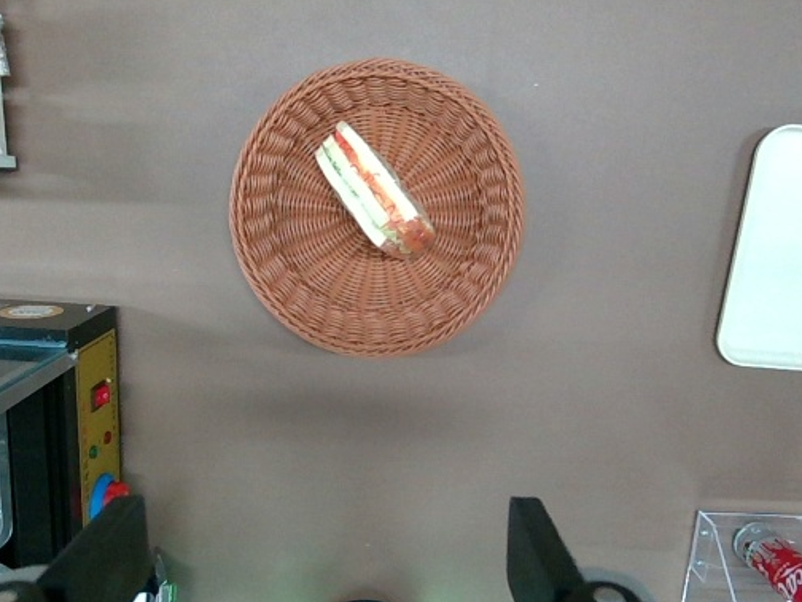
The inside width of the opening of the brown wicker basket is 274 mm.
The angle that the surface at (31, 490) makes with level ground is 2°.
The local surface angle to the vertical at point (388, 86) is 30°.
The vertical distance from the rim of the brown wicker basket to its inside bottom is 44 mm.
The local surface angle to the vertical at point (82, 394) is 1°.
